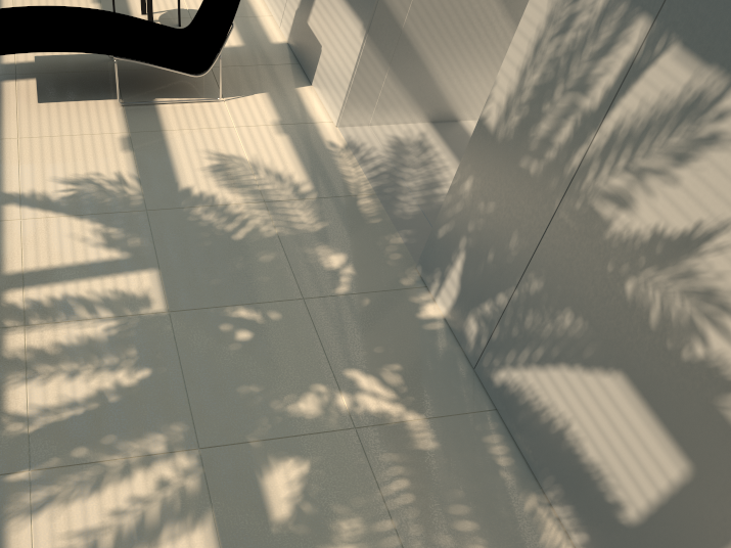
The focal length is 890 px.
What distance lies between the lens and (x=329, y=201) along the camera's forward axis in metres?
6.43

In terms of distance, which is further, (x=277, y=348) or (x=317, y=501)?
(x=277, y=348)

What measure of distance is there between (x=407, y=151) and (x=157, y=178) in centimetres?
196

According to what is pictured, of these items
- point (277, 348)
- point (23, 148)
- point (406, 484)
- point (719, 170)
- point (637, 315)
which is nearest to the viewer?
point (719, 170)

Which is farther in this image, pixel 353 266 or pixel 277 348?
pixel 353 266

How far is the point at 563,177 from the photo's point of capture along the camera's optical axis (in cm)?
456

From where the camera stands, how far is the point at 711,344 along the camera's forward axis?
3565 millimetres

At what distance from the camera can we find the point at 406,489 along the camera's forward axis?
14.1ft

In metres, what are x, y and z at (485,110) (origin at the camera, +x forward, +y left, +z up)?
(5.31, -0.67, 0.91)

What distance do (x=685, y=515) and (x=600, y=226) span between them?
1386 millimetres

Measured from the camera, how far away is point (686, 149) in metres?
3.84

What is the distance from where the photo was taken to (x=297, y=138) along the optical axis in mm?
7159

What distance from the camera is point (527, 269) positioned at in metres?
4.74

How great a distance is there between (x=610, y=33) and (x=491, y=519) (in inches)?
91.5

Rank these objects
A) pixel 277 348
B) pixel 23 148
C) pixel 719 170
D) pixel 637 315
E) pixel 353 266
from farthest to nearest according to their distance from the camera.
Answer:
1. pixel 23 148
2. pixel 353 266
3. pixel 277 348
4. pixel 637 315
5. pixel 719 170

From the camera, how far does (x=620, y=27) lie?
4.32 meters

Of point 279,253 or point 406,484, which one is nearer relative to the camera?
point 406,484

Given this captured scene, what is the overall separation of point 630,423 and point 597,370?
33cm

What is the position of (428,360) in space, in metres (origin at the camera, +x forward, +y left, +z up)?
(5.12, -0.36, -0.50)

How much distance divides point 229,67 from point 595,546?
558 cm

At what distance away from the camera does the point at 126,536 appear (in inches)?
152

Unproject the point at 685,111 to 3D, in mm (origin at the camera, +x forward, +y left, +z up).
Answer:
(3873, -1303, 646)

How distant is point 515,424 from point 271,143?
132 inches
